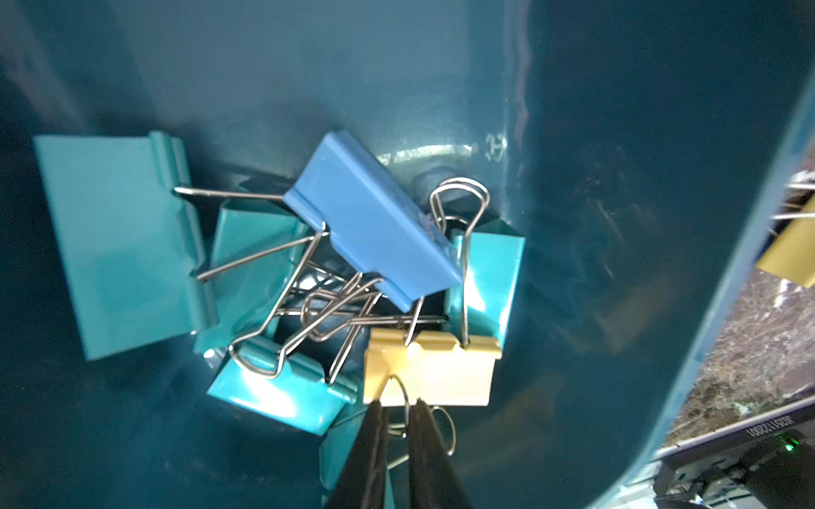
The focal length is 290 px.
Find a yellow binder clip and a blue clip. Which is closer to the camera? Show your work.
Yellow binder clip: pixel (432, 374), depth ≈ 10.8 cm
Blue clip: pixel (375, 220), depth ≈ 7.7 cm
Depths: 7.7 < 10.8
Answer: blue clip
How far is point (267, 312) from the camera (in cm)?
9.9
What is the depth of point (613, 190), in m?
0.075
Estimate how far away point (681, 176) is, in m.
0.060
